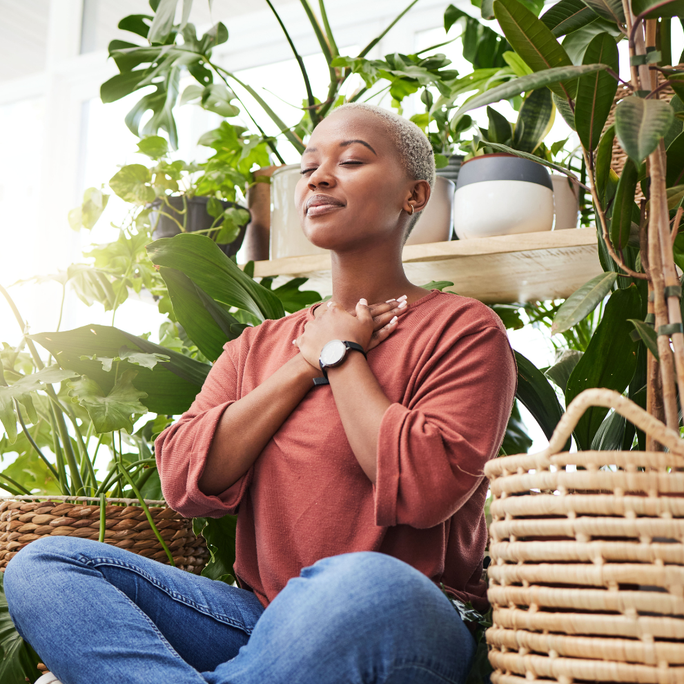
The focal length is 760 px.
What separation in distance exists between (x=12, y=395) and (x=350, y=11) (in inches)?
66.6

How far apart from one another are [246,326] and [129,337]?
0.19 metres

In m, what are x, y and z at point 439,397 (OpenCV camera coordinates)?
(0.11, 0.06, 0.88)

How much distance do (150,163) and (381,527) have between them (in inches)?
83.5

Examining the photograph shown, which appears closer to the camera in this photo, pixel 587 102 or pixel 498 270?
pixel 587 102

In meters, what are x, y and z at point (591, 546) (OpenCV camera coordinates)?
(0.20, 0.16, 0.61)

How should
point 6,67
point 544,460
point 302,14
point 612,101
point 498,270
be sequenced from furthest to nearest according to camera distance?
point 6,67 → point 302,14 → point 498,270 → point 612,101 → point 544,460

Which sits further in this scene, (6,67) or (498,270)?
(6,67)

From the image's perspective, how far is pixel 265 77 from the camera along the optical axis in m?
2.42

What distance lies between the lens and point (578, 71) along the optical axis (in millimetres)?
757

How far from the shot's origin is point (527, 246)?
4.41 feet

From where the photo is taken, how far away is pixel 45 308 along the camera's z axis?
2499mm

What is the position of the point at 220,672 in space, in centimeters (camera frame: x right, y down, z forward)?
(-12, 33, 77)

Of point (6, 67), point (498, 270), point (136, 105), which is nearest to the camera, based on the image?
point (498, 270)

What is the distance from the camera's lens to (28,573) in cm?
84

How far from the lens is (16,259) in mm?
2588

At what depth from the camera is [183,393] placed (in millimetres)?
1234

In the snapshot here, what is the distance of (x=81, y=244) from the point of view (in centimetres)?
254

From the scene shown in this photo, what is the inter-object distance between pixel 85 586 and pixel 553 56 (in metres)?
0.77

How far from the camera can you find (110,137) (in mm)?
2632

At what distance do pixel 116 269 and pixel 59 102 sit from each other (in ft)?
4.96

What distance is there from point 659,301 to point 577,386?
283 millimetres

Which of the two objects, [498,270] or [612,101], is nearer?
[612,101]
